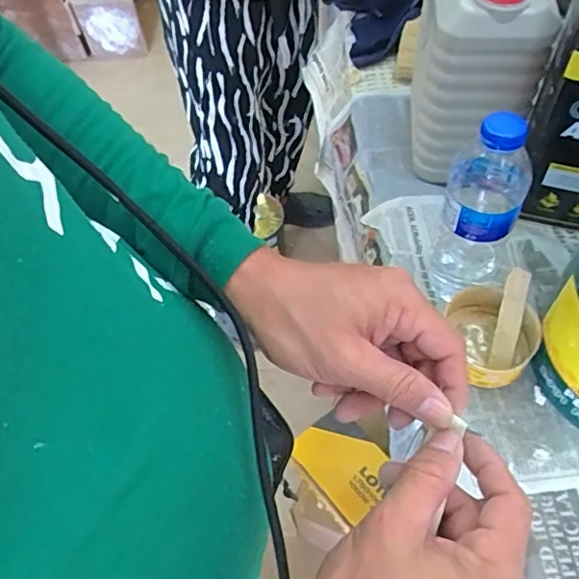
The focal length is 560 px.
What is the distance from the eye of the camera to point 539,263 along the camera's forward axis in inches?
22.16

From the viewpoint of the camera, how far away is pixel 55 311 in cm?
21.2

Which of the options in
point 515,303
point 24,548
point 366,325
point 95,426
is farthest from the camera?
point 515,303

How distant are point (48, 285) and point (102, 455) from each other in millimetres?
69

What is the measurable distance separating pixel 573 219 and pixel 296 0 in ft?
2.29

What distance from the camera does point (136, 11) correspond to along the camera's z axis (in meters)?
1.95

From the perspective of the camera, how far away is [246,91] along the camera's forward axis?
1.01m

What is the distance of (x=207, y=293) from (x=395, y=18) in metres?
0.61

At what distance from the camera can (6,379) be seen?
190 millimetres

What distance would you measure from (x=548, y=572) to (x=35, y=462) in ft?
1.29

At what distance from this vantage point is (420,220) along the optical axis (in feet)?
1.98

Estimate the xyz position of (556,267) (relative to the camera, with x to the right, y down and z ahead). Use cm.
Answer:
(26.8, -2.2, 55.7)

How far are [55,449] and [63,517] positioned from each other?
0.95 inches

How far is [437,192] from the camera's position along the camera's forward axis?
61.5 centimetres

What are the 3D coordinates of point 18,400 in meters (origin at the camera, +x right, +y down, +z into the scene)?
(-0.094, 0.038, 0.194)

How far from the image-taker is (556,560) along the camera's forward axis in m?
0.43

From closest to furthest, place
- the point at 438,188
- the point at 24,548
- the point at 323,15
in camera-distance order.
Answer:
the point at 24,548, the point at 438,188, the point at 323,15

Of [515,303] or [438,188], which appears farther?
[438,188]

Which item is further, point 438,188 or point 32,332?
point 438,188

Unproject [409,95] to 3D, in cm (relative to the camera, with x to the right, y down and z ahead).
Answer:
(15.5, -25.1, 70.9)

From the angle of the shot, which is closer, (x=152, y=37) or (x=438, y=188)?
(x=438, y=188)

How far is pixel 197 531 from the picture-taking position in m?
0.25

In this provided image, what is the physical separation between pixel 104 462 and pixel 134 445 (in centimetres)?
1.5
